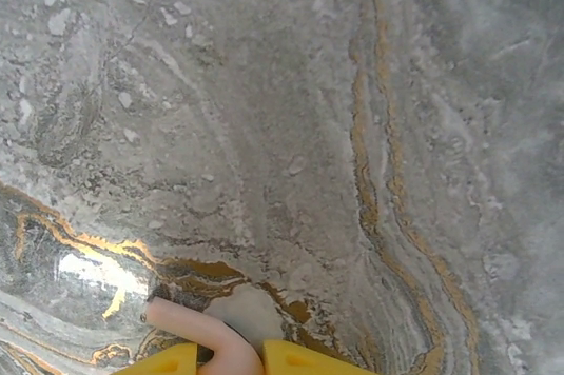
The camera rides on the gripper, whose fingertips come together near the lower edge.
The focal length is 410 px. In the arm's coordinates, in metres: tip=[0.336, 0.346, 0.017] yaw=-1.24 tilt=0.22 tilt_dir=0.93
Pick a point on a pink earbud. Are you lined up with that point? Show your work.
Pink earbud: at (218, 352)
Where the gripper would land: (232, 362)
Error right in the picture ≈ -0.003 m
Error up in the picture ≈ 0.004 m
Picture right, in the arm's axes = (cos(yaw), sin(yaw)) = (cos(-1.24), sin(-1.24)) = (0.325, -0.946)
Picture up, in the arm's axes = (-sin(yaw), cos(yaw)) = (0.946, 0.325)
Move = error right · picture right + error up · picture up = -0.003 · (0.325, -0.946) + 0.004 · (0.946, 0.325) = (0.003, 0.004) m
New position = tip + move = (0.336, 0.346) + (0.003, 0.004) = (0.339, 0.350) m
Distance to move = √(0.003² + 0.004²) = 0.005 m
Lined up (within 0.02 m)? 0.005 < 0.02, so yes
